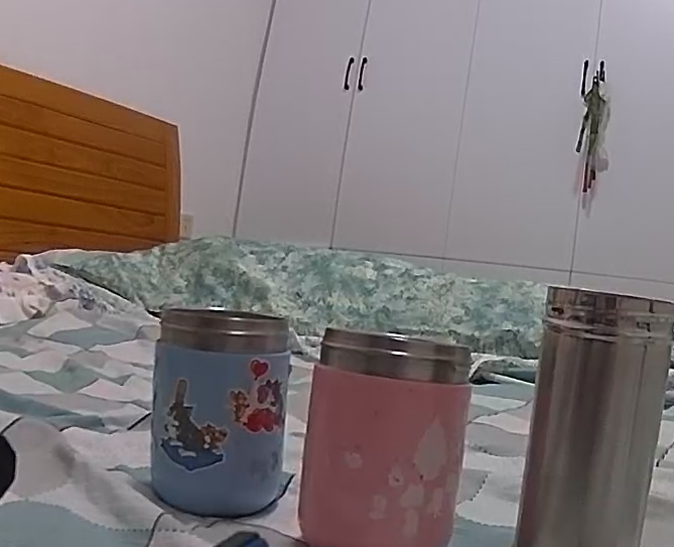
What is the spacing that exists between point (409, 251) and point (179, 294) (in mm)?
1198

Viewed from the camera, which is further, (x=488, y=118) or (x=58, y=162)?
(x=488, y=118)

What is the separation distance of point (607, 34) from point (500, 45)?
37.0cm

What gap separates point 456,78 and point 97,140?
122.7 cm

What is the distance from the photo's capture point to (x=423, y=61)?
261.4 centimetres

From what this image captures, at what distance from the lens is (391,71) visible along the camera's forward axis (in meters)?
2.670

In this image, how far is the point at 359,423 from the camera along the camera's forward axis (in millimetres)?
355

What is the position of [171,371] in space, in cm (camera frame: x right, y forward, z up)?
(-9.7, 42.6, -5.4)

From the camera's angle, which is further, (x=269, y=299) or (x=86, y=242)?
(x=86, y=242)

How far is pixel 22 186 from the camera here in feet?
6.194

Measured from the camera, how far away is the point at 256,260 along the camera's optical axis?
5.155 feet

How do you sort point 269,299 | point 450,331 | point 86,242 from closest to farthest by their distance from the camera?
1. point 450,331
2. point 269,299
3. point 86,242

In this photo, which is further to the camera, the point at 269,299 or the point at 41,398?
the point at 269,299

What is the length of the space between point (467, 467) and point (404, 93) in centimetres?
220.3

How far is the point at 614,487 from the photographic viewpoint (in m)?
0.315

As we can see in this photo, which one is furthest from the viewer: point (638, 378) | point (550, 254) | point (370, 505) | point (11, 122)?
point (550, 254)

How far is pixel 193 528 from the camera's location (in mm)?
383

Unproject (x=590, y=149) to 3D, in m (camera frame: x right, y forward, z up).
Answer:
(0.803, 2.312, 0.413)

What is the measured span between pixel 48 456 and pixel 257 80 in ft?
8.640

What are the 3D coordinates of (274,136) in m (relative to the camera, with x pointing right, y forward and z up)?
(-0.253, 2.873, 0.525)

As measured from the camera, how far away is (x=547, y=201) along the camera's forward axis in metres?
2.368

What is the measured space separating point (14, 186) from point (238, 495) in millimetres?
1693

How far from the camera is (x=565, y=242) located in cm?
232.9
